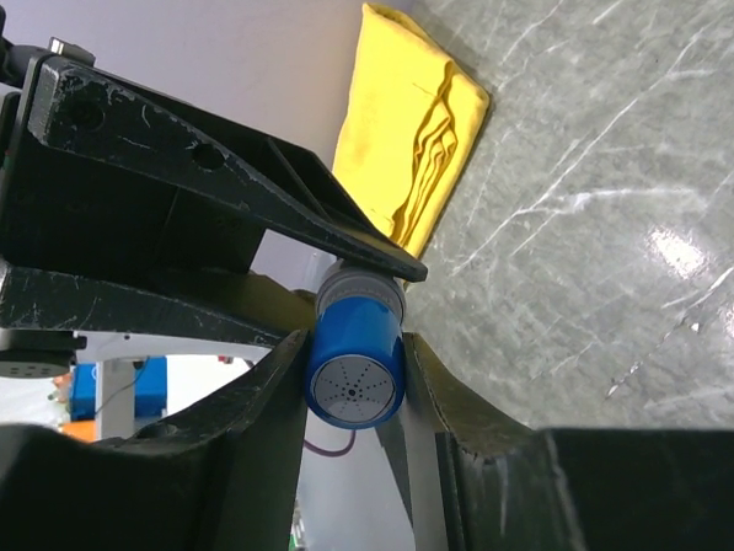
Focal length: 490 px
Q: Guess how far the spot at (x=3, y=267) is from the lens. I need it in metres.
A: 0.138 metres.
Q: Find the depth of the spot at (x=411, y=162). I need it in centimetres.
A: 52.7 centimetres.
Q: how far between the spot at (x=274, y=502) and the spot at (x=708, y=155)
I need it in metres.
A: 0.302 metres.
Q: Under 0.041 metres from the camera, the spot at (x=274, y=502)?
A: No.
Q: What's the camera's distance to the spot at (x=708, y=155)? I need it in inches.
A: 10.7 inches.
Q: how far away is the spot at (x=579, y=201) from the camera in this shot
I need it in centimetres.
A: 35.4 centimetres.
